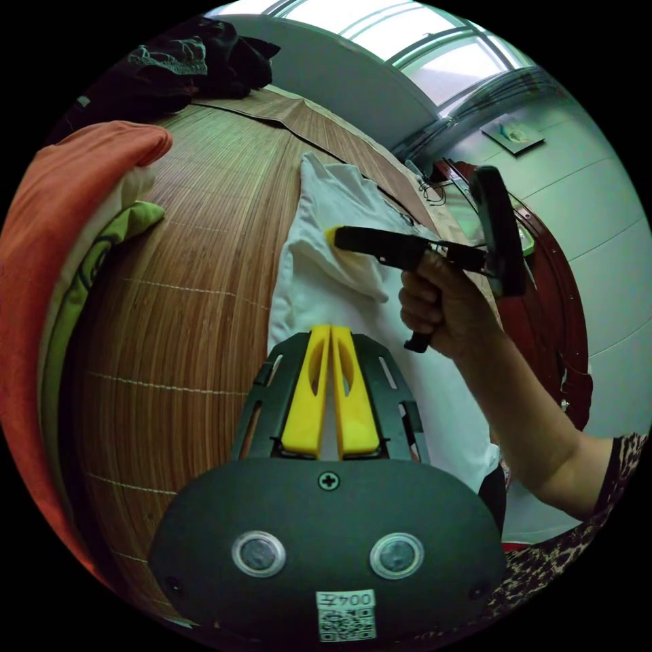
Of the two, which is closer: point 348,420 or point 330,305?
point 348,420

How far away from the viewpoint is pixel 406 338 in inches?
11.56

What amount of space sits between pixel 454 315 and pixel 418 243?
76mm

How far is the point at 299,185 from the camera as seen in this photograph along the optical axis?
0.263m

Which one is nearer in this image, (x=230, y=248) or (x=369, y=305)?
(x=230, y=248)

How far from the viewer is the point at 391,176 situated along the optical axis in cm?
69.7

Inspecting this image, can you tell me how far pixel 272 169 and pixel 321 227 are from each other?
0.143 m

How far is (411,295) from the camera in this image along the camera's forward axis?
7.15 inches

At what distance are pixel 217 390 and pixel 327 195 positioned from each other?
0.340 meters

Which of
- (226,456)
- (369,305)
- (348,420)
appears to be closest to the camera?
(348,420)

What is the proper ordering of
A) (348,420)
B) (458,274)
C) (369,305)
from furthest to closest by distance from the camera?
(369,305)
(458,274)
(348,420)

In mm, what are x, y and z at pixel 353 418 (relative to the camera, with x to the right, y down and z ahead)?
(10, 34, 70)

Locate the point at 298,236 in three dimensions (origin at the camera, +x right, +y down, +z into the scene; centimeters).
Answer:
(-3.3, -10.9, 20.2)

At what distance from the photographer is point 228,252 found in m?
0.162

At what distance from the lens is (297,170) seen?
10.90 inches

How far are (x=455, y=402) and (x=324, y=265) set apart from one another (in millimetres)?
385

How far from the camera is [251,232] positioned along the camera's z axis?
0.603ft

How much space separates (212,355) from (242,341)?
0.089 feet

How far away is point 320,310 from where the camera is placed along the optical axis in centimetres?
20.8

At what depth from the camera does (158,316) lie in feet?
0.372

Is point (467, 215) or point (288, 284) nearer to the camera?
point (288, 284)

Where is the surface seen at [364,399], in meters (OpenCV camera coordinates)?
(0.016, 0.028, 0.077)

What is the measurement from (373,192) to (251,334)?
498mm
